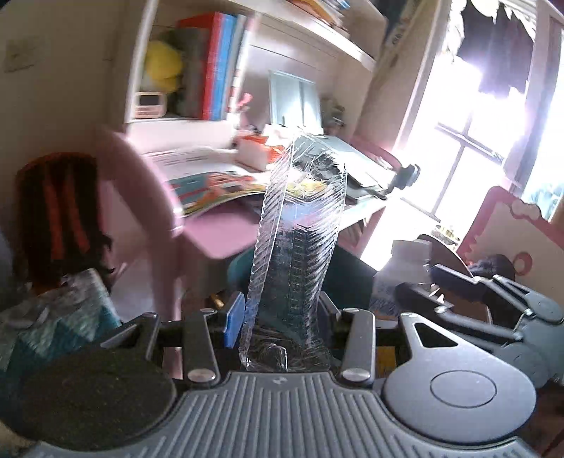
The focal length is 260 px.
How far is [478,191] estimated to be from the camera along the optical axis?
213.2 centimetres

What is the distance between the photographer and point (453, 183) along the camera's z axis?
229.3 centimetres

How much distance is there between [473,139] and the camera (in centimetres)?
200.6

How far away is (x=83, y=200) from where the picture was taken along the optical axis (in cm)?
56.2

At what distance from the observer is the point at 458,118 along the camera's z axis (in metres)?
2.028

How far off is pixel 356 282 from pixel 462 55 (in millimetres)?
2426

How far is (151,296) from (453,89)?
283.5 cm

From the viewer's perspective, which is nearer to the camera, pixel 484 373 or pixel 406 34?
pixel 484 373

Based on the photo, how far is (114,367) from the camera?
5.6 cm

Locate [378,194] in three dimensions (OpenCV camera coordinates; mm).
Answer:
(291, -118, 725)

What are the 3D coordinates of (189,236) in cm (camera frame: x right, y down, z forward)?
(-12.6, 0.2, 35.9)

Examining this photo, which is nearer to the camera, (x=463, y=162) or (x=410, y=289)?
(x=410, y=289)

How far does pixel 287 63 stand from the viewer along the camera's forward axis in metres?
0.896

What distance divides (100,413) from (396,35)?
148.4cm

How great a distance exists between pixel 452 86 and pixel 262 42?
2093mm

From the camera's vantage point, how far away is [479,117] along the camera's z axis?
1.876 metres

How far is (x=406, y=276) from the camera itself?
190mm

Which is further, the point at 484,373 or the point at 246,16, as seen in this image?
the point at 246,16

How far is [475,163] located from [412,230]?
1.037m

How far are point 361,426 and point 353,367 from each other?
0.020 m

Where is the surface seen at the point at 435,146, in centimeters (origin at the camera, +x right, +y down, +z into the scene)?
(164.2, -92.6, 228.9)

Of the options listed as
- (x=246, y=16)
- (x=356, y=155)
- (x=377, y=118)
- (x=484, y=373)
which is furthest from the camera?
(x=377, y=118)

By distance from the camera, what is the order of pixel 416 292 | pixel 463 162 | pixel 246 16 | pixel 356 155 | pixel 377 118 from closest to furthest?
pixel 416 292 → pixel 246 16 → pixel 356 155 → pixel 377 118 → pixel 463 162
